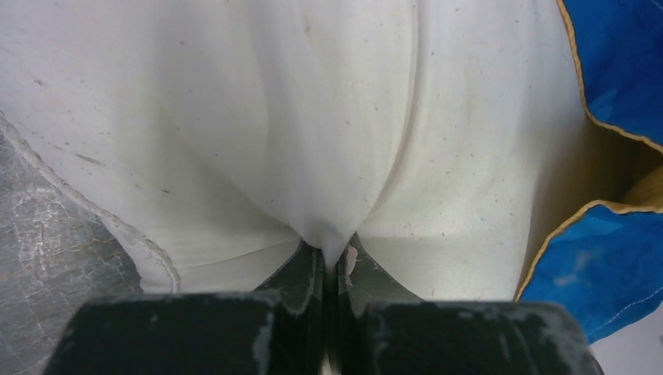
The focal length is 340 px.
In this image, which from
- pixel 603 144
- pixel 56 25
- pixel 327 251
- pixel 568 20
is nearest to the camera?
pixel 327 251

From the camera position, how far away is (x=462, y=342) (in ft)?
0.101

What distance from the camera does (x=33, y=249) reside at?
0.207 metres

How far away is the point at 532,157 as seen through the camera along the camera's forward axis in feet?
0.687

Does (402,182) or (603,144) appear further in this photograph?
(603,144)

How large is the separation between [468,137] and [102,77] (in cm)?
18.1

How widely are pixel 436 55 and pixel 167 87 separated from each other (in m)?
0.129

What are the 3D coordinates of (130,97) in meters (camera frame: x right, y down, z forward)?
(-0.093, -0.041, 0.151)

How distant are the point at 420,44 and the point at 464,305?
15.7 cm

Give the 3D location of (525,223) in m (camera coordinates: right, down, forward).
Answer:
(0.121, 0.023, 0.216)

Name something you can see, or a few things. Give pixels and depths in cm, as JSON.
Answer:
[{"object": "pillow", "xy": [313, 117], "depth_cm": 15.3}]

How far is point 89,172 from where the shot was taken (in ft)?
0.529

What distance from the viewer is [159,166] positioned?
0.525 ft

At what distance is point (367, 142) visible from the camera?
0.162 m

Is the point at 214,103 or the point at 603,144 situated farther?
the point at 603,144

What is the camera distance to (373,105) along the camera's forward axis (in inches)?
6.29

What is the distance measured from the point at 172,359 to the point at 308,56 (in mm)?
138

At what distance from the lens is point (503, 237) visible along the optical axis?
21.0 cm
